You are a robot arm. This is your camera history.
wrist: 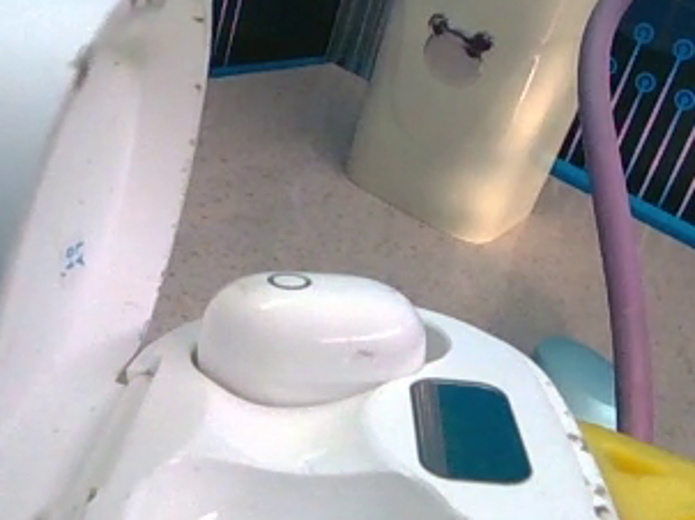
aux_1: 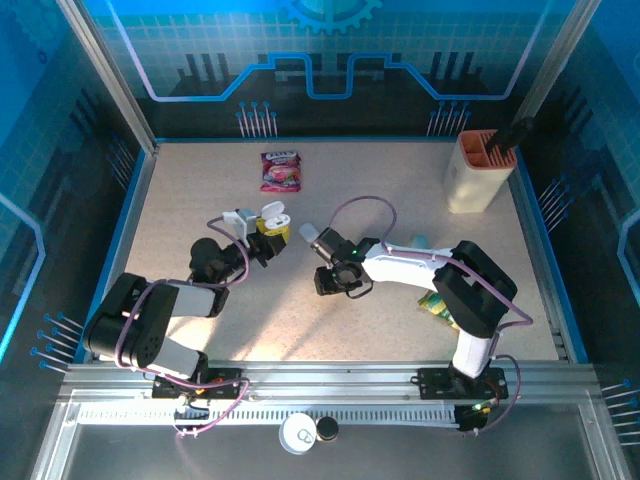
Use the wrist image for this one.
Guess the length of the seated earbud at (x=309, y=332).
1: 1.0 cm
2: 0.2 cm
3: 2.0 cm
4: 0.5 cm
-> 3: 2.0 cm
